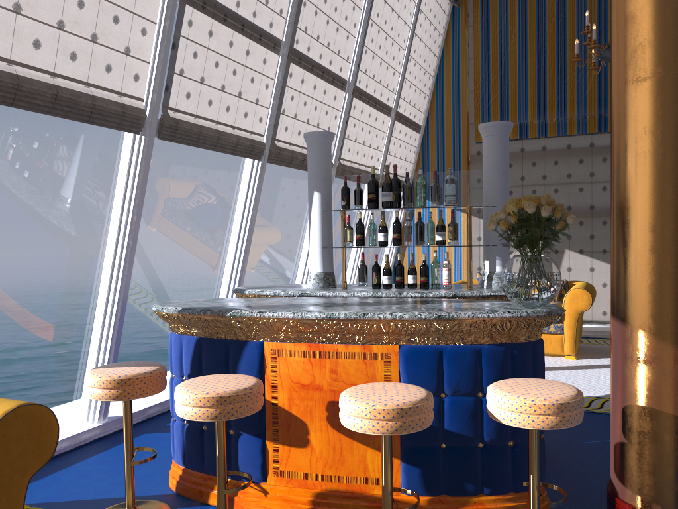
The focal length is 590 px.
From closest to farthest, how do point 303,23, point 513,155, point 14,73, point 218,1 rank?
point 14,73 < point 218,1 < point 303,23 < point 513,155

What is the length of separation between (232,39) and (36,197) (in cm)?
2046

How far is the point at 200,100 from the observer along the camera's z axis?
4.48 m

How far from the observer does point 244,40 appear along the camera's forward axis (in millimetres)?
4786

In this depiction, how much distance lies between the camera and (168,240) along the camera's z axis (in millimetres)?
25359

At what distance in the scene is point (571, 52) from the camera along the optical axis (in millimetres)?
8417

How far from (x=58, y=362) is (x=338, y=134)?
67.7 feet

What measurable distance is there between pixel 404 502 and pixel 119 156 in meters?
24.0

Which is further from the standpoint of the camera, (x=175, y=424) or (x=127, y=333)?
(x=127, y=333)

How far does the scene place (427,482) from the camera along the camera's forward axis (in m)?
2.85

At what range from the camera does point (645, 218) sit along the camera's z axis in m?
2.62

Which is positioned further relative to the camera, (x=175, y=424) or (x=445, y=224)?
(x=445, y=224)

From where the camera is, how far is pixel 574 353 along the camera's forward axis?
6.67 metres

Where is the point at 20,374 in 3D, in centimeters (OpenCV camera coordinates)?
(-1251, 430, 2217)

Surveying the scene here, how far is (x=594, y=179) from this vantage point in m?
8.51

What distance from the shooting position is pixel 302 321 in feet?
9.46

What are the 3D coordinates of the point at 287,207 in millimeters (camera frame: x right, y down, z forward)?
(-3159, -2613, 28993)

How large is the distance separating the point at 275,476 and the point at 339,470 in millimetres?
353

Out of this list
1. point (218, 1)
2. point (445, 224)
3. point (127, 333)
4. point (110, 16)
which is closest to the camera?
point (110, 16)

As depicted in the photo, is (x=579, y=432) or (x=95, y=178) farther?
(x=95, y=178)

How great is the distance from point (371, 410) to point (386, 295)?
1665 millimetres

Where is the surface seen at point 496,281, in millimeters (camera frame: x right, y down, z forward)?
(989, 140, 3998)

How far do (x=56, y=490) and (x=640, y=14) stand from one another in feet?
12.9
